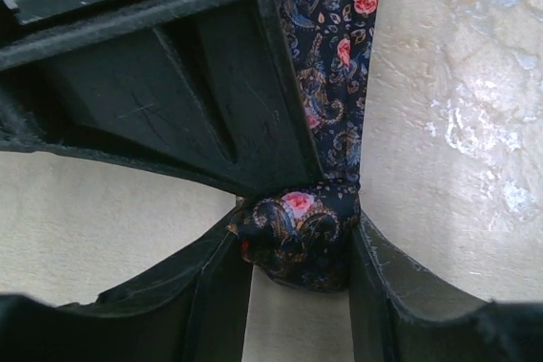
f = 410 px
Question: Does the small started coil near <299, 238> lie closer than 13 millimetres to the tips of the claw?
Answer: nope

